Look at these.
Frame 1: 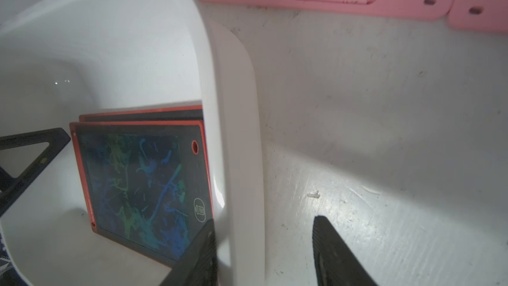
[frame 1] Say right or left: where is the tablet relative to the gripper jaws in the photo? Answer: Left
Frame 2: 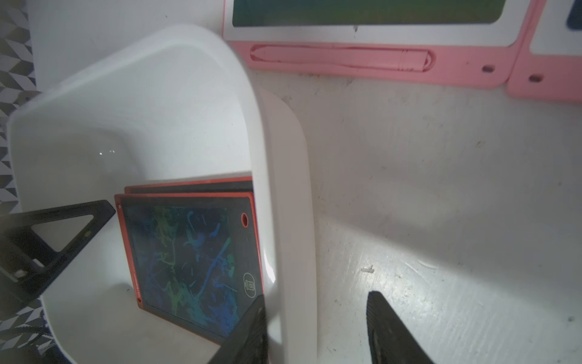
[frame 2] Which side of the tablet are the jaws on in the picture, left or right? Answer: Right
